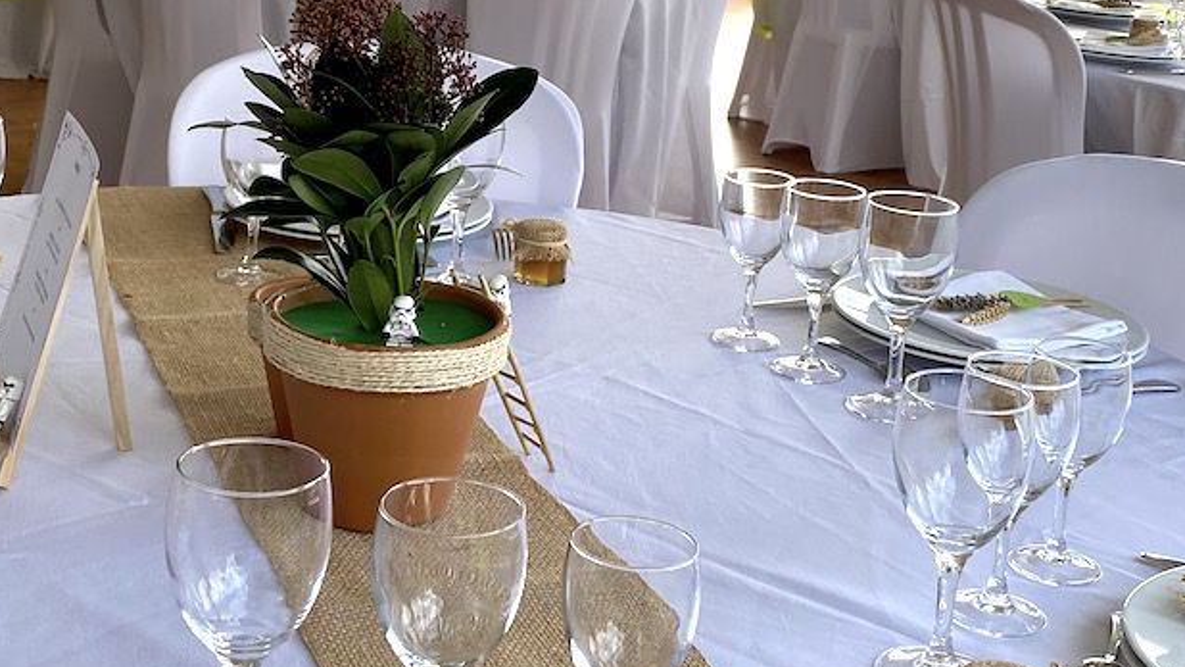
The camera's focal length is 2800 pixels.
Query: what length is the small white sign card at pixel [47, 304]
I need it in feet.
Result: 0.8 feet
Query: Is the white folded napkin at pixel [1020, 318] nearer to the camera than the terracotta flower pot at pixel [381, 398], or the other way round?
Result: The terracotta flower pot
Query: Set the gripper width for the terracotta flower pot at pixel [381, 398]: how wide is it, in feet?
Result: 0.5 feet
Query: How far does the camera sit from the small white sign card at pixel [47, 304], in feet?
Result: 5.7 feet
